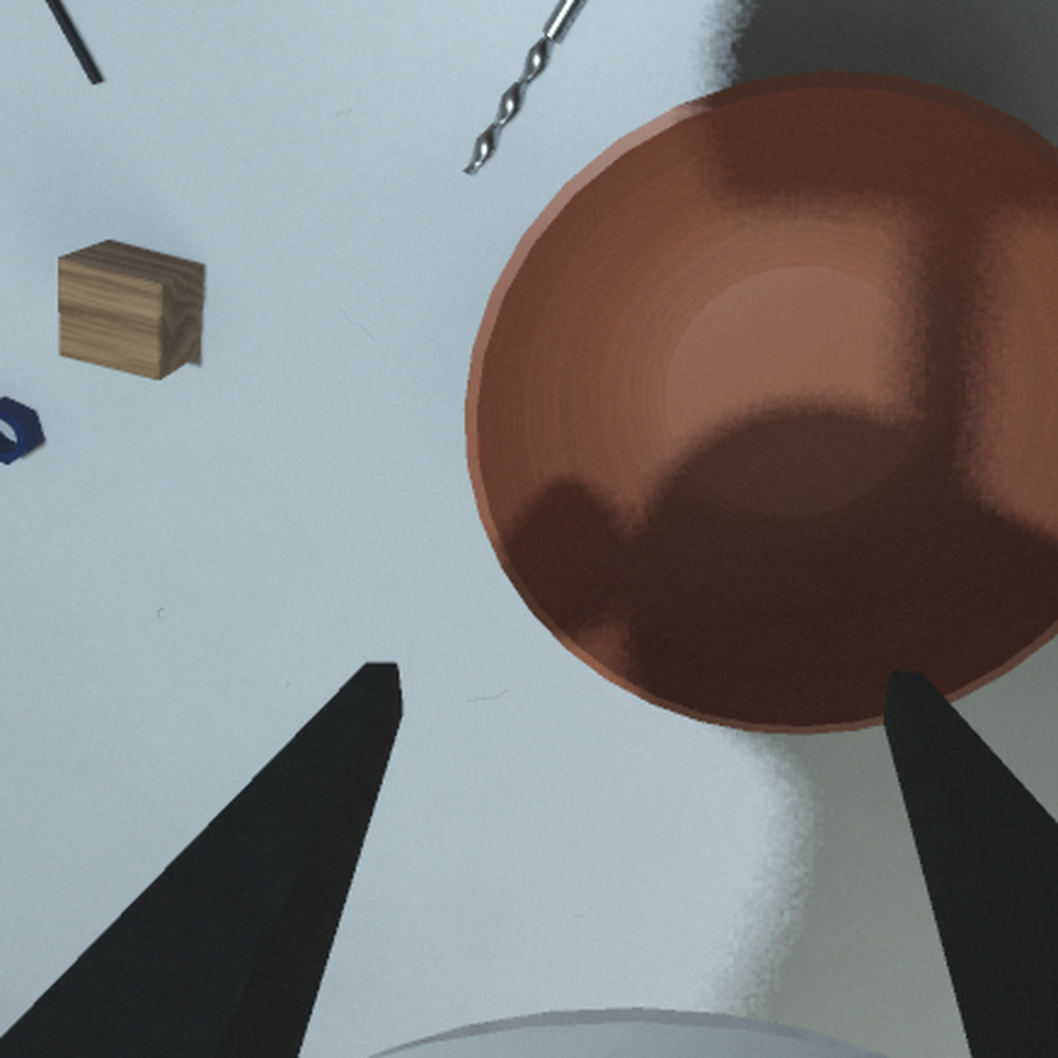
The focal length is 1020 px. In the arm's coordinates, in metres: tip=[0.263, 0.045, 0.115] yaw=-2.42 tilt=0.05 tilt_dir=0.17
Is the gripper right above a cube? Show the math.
Cube: at (129, 308)
Going straight down, the gripper lands at: (670, 394)
Error right in the picture ≈ -0.137 m
Error up in the picture ≈ 0.025 m
Picture right, in the arm's axes = (cos(yaw), sin(yaw)) = (cos(-2.42), sin(-2.42)) = (-0.751, -0.661)
Picture up, in the arm's axes = (-sin(yaw), cos(yaw)) = (0.661, -0.751)
Move = error right × picture right + error up × picture up = -0.137 × (-0.751, -0.661) + 0.025 × (0.661, -0.751) = (0.119, 0.072) m
Target = tip + move = (0.263, 0.045) + (0.119, 0.072) = (0.382, 0.117) m
Distance to move = √(0.119² + 0.072²) = 0.139 m
Lined up (within 0.02 m)? 0.139 ≥ 0.02, so no
